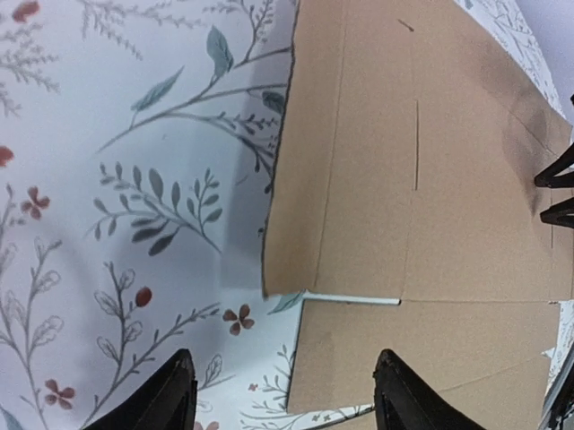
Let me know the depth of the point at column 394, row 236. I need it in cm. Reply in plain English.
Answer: Measured from the camera, the point at column 394, row 236 is 15.1 cm away.
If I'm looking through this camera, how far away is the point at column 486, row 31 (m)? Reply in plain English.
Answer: The estimated depth of the point at column 486, row 31 from the camera is 0.248 m.
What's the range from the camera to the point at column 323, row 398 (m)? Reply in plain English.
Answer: Relative to the camera, the point at column 323, row 398 sits at a depth of 0.127 m.
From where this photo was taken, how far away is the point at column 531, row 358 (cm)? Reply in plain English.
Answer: Relative to the camera, the point at column 531, row 358 sits at a depth of 22.4 cm.
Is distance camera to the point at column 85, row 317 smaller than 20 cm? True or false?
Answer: true
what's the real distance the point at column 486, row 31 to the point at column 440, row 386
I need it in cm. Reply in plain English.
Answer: In the real scene, the point at column 486, row 31 and the point at column 440, row 386 are separated by 34.8 cm, point to point.
